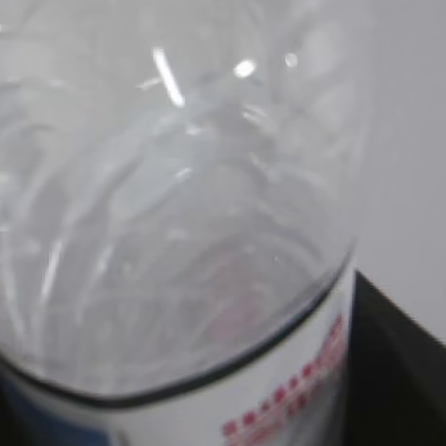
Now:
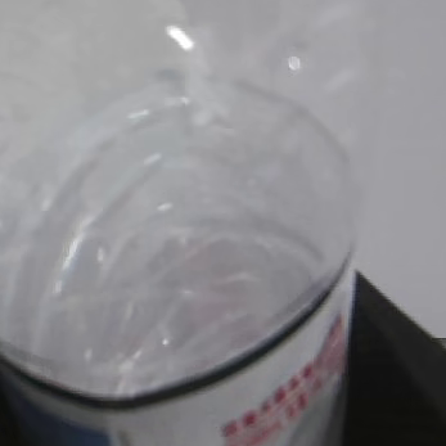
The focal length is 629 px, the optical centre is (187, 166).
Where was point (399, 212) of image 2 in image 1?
[356, 265]
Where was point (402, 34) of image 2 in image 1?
[402, 98]
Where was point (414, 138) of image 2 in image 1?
[388, 198]
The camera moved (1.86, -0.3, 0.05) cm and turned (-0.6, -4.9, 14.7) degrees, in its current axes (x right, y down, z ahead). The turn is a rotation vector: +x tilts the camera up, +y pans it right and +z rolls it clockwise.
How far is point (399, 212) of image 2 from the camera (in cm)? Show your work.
Same point in image 1: (356, 265)
Lens distortion: small
With the camera's turn undone = (356, 265) rotated by (0.6, 4.9, -14.7) degrees = (434, 207)
Disparity in x = 434 − 399 = 35 px
Pixels from centre = 434 − 187 = 247 px
Depth = (focal length × move right − pixels from centre × move ahead) / disparity = (629 × 1.86 − 247 × 0.05) / 35 = (1169.94 − 12.35) / 35 = 1157.59 / 35 = 33.1 cm
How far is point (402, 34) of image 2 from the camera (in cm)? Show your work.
Same point in image 1: (402, 98)
Lens distortion: small
With the camera's turn undone = (402, 98) rotated by (0.6, 4.9, -14.7) degrees = (437, 28)
Disparity in x = 437 − 402 = 35 px
Pixels from centre = 437 − 187 = 250 px
Depth = (focal length × move right − pixels from centre × move ahead) / disparity = (629 × 1.86 − 250 × 0.05) / 35 = (1169.94 − 12.5) / 35 = 1157.44 / 35 = 33.1 cm
